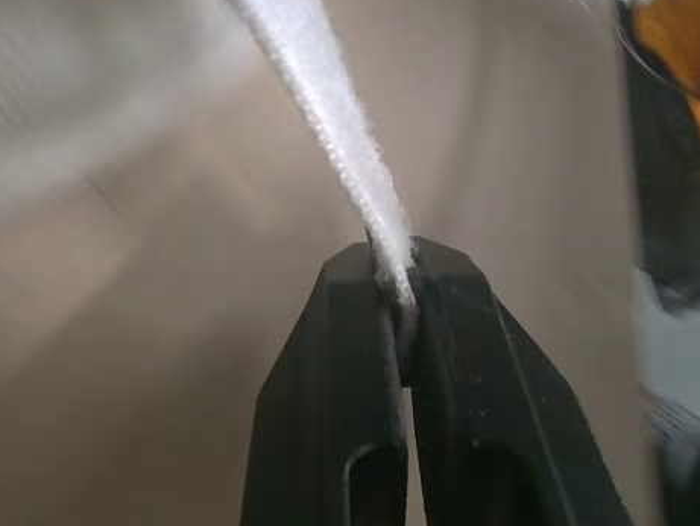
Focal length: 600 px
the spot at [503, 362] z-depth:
0.07 m.
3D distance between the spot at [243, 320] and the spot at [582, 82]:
0.17 m.
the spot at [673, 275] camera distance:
0.91 m.
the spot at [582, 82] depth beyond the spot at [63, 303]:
0.13 m.
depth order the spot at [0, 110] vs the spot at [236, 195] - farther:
The spot at [236, 195].
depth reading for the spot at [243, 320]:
0.10 m.
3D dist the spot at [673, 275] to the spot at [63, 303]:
0.98 m.
